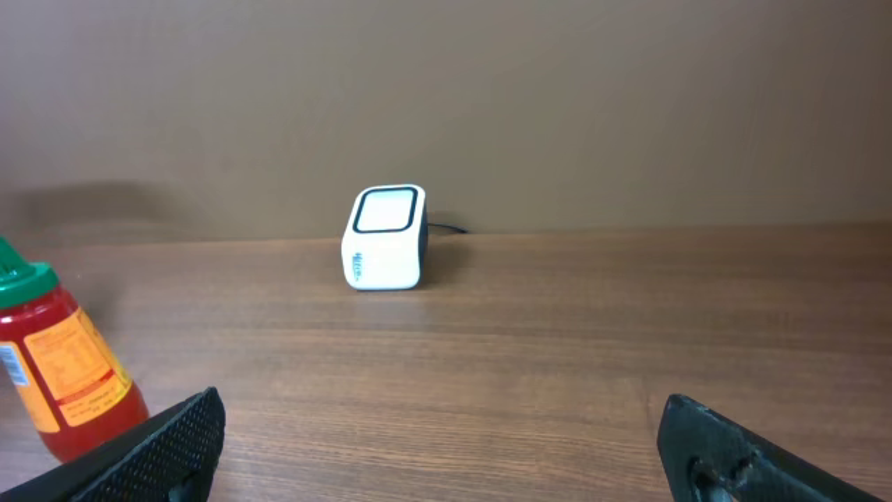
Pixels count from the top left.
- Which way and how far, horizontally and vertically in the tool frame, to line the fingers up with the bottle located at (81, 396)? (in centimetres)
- The alignment correction needed for the bottle located at (81, 396) in the gripper's own frame is 24.3 centimetres left and 14.4 centimetres down.
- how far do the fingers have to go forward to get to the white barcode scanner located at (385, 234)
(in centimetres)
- The white barcode scanner located at (385, 234) is 39.9 centimetres ahead.
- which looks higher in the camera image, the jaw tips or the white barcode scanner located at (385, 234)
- The white barcode scanner located at (385, 234) is higher in the camera image.
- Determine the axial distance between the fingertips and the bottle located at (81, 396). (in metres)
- The bottle located at (81, 396): 0.159 metres.
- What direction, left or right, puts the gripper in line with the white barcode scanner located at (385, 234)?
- I'd say left.
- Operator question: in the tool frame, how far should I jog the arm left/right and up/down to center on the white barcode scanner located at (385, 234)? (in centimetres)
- To center the white barcode scanner located at (385, 234) on the tool axis, the gripper moves 6.6 centimetres left and 12.6 centimetres down.
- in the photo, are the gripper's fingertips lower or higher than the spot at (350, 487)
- The gripper's fingertips are higher in the photo.
